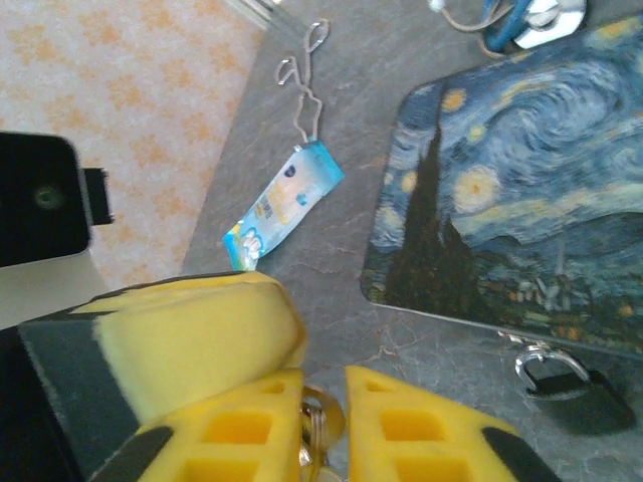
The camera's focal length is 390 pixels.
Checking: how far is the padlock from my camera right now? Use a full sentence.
The photo places the padlock at a depth of 163 mm.
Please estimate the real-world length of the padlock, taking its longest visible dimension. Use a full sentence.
The real-world length of the padlock comes to approximately 51 mm.
